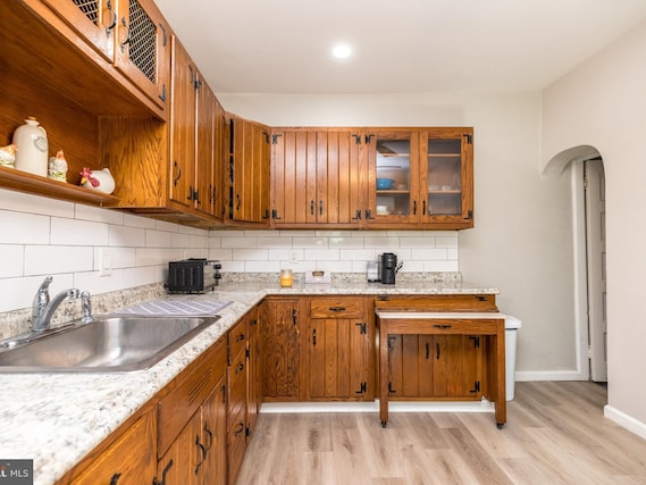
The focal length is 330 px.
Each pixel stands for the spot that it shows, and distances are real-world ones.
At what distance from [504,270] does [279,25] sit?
9.08 feet

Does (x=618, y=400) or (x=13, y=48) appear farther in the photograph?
(x=618, y=400)

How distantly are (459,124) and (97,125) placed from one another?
2.90 meters

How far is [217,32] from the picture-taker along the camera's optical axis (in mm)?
2247

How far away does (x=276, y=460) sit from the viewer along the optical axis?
6.26ft

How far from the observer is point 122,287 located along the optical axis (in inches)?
69.3

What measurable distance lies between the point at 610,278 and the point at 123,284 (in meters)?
3.19

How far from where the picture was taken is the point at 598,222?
10.4 ft

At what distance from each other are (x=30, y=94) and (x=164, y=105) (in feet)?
1.56

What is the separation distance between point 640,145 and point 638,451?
187 centimetres

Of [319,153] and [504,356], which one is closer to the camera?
[504,356]

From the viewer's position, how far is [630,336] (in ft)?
7.36

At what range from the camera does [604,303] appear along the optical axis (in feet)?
10.3

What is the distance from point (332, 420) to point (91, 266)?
1.84 meters

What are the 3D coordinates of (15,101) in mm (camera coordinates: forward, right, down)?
(1129, -1060, -485)

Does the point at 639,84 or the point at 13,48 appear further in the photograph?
the point at 639,84

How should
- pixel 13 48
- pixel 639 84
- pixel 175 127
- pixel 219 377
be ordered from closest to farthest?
pixel 13 48
pixel 219 377
pixel 175 127
pixel 639 84

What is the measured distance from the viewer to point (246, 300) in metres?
2.03

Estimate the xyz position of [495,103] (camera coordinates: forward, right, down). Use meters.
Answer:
(3.17, 1.63, -1.31)

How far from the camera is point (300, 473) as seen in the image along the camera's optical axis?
70.9 inches

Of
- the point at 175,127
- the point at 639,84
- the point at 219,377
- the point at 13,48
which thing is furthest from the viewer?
the point at 639,84

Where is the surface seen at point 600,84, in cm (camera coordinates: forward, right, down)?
(251, 206, -118)

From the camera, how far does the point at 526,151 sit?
3164 mm
